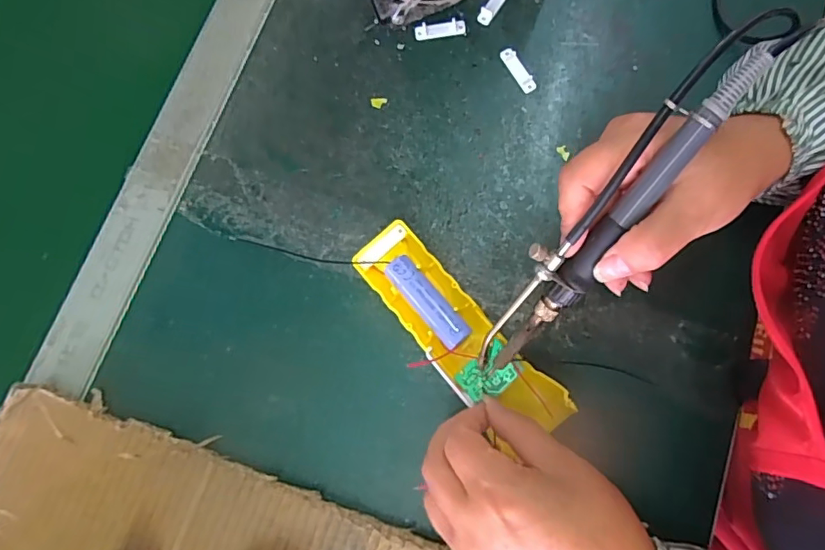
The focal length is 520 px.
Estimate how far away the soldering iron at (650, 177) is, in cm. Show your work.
Edge pixels: (786, 8), (481, 366)
Real size parallel to the image plane: about 22.7 cm
Apparent size = sqrt((786 - 481)^2 + (366 - 8)^2) = 470 px
Depth = focal length * real size / apparent size = 520 * 22.7 / 470 = 25.1 cm
